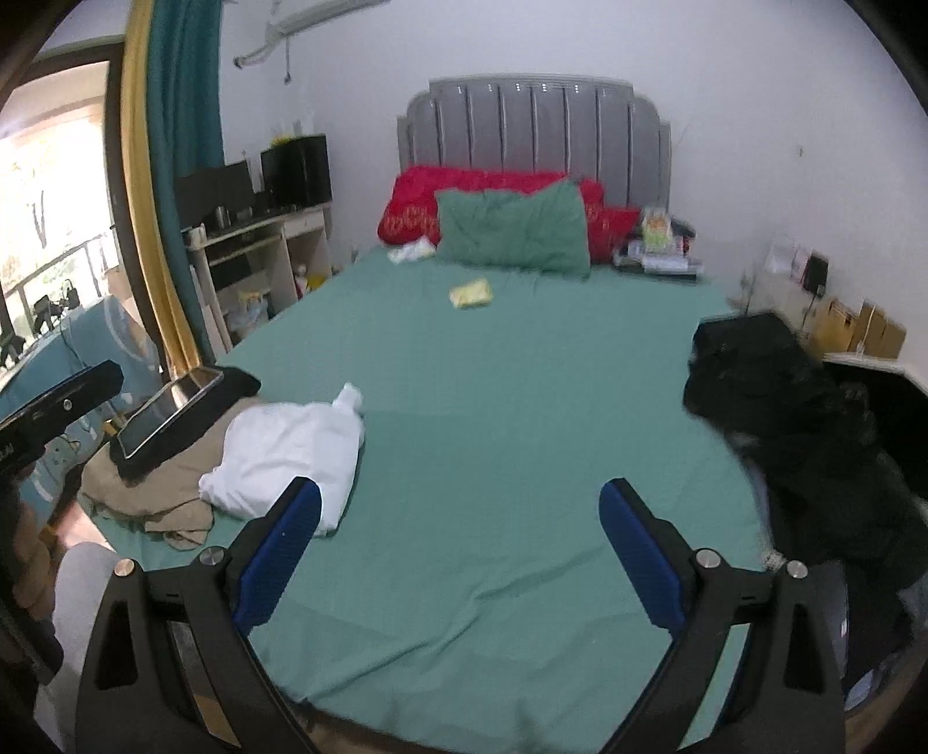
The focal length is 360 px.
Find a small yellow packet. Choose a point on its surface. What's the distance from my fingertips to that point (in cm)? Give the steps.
Where the fingertips would meet: at (464, 481), depth ≈ 12.9 cm
Small yellow packet: at (475, 294), depth ≈ 97.5 cm
Forward = object depth − fingertip depth = 97.5 − 12.9 = 84.6 cm
Right of the fingertips ≈ 3.8 cm
Down from the fingertips ≈ -28.5 cm
Straight-line distance = √(forward² + right² + down²) = √(84.6² + 3.8² + (-28.5)²) = 89.4 cm
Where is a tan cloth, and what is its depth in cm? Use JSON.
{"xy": [166, 503], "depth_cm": 36.6}
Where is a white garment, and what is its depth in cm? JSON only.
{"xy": [275, 443], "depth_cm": 45.4}
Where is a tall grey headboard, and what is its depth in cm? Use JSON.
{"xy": [578, 126], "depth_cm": 141.7}
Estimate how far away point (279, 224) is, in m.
1.631
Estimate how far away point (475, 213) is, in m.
1.309
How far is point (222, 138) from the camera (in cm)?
135.0
